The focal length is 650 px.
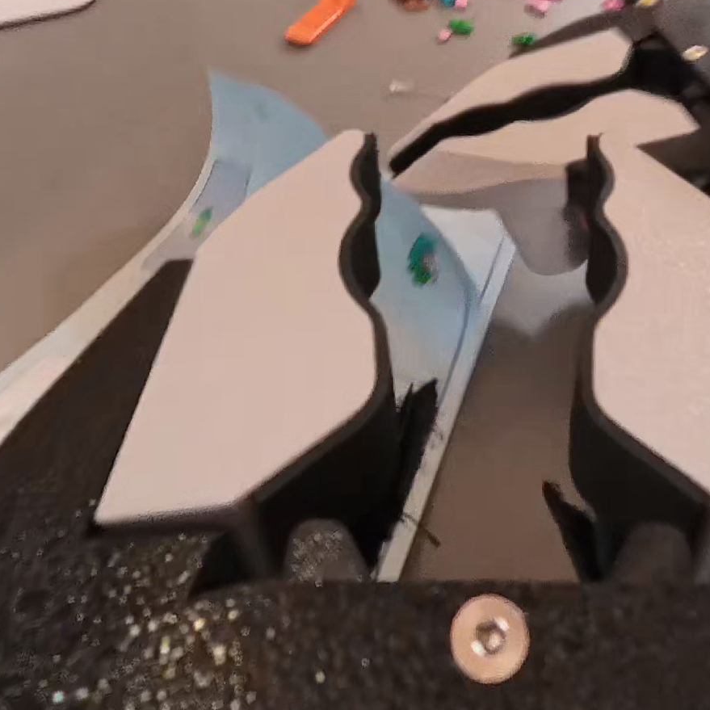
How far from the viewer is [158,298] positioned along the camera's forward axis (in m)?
0.09

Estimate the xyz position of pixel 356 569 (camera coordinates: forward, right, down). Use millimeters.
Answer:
(65, 1, 17)

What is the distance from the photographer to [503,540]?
0.20 meters

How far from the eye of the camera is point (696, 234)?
88mm

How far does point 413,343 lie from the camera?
0.772 ft

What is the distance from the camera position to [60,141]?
28.1 centimetres

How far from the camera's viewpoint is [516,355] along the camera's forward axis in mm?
238

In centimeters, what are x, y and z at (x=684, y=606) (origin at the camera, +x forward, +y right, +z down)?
(5.4, 2.7, 1.9)

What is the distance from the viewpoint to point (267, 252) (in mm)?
97

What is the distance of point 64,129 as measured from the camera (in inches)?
11.22

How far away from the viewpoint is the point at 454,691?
5.4cm
